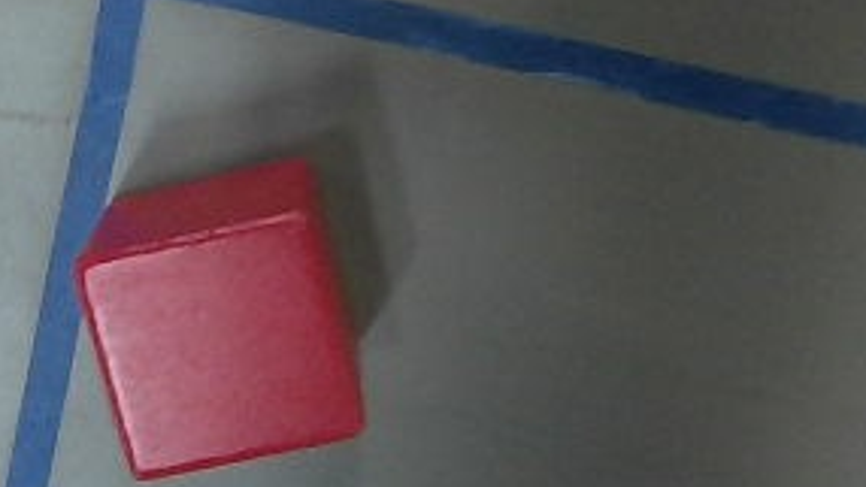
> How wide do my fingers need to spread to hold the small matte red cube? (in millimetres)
50 mm
